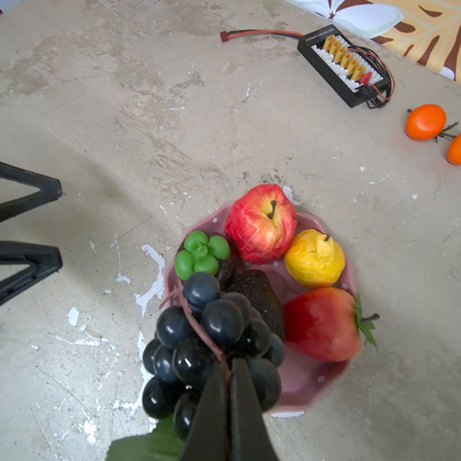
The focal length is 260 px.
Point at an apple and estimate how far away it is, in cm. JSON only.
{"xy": [260, 223], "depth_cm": 22.6}
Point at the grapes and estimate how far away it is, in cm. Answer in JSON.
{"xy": [208, 331], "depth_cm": 10.2}
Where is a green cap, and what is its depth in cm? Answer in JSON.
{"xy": [201, 253], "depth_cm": 22.3}
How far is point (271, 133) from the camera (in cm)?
36.1
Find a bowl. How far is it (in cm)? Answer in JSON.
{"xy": [307, 387], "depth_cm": 23.9}
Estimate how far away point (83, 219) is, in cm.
30.9
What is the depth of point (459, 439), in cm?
24.1
